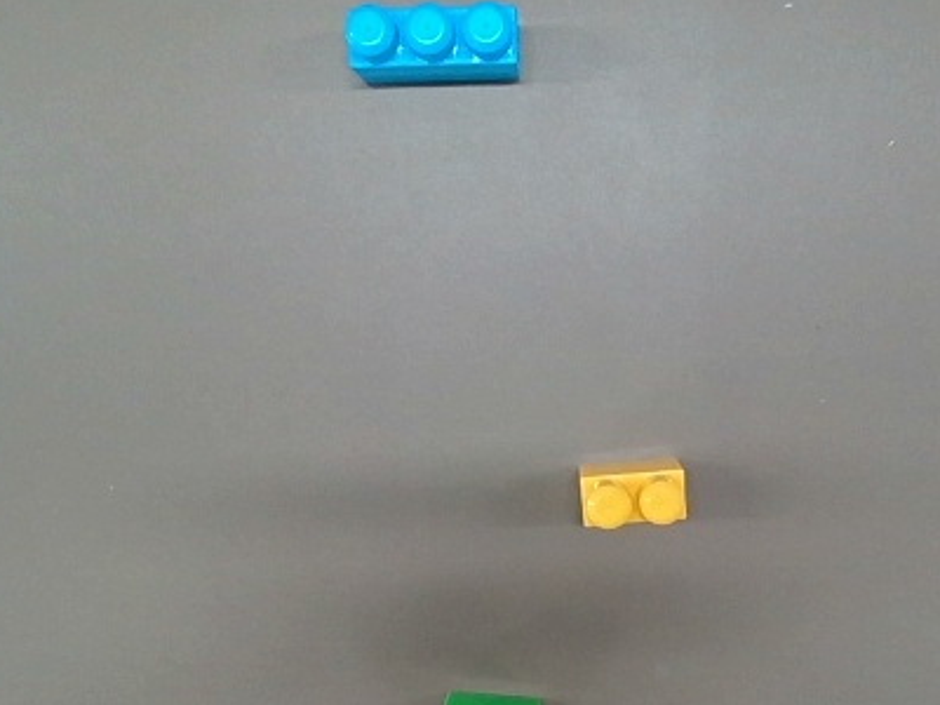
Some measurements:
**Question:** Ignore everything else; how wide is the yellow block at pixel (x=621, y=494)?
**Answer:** The width of the yellow block at pixel (x=621, y=494) is 3.5 cm.

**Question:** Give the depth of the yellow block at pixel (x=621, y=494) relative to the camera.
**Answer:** Looking through the camera, the yellow block at pixel (x=621, y=494) is about 53.8 cm away.

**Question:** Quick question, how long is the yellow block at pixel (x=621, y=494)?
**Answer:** In real life, the yellow block at pixel (x=621, y=494) is about 6.0 cm long.

